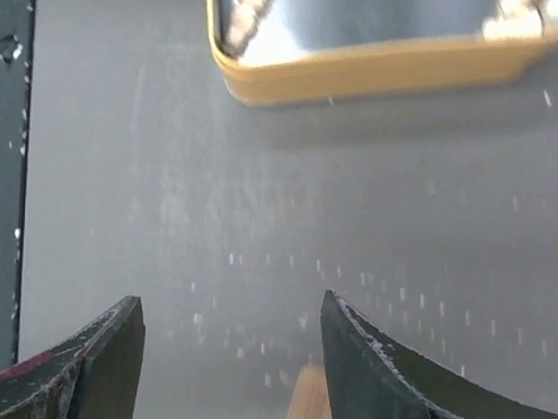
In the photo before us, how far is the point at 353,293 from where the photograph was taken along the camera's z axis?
0.996ft

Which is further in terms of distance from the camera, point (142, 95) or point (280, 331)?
point (142, 95)

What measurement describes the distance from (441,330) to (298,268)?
0.294ft

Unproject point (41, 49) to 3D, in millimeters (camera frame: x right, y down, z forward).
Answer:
(-154, -104, 329)

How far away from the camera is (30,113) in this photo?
32.5cm

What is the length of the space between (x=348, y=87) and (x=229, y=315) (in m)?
0.15

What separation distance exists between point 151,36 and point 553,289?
0.28 metres

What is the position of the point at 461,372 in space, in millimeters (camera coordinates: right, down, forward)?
(104, 93, 296)

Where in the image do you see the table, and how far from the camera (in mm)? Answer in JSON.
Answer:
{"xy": [416, 212], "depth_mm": 307}

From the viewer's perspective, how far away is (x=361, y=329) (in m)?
0.12

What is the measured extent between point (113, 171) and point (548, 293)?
267 millimetres

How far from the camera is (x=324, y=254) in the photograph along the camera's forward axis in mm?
307

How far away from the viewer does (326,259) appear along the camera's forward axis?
0.31m

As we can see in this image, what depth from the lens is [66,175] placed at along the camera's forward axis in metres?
0.32

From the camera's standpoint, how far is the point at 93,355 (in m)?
0.10

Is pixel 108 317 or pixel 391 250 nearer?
pixel 108 317

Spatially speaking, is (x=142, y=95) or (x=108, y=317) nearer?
(x=108, y=317)

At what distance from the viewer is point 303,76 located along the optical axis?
0.28 metres
